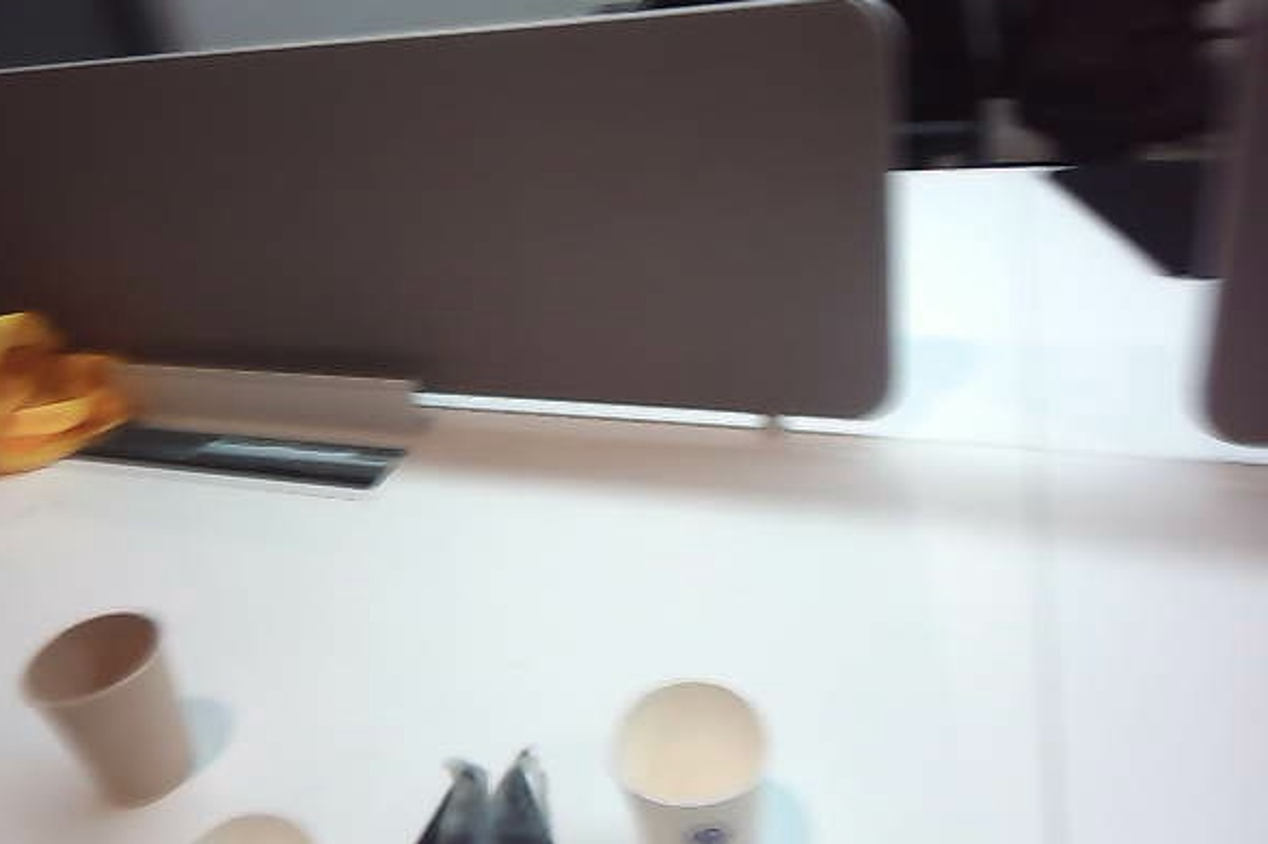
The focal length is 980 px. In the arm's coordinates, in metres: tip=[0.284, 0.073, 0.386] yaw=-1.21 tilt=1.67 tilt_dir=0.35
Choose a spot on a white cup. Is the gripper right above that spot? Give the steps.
White cup: pixel (690, 784)
Where the gripper would land: below the picture
Gap right in the picture ≈ 0.013 m
Gap up in the picture ≈ 0.292 m
Picture right, in the arm's axes = (cos(yaw), sin(yaw)) = (cos(-1.21), sin(-1.21)) = (0.353, -0.936)
Picture up, in the arm's axes = (-sin(yaw), cos(yaw)) = (0.936, 0.353)
Move = gap right × picture right + gap up × picture up = 0.013 × (0.353, -0.936) + 0.292 × (0.936, 0.353) = (0.278, 0.091) m
Goal = tip + move = (0.284, 0.073) + (0.278, 0.091) = (0.562, 0.164) m
Distance to move = √(0.278² + 0.091²) = 0.293 m
Lined up (within 0.02 m)? 0.293 ≥ 0.02, so no
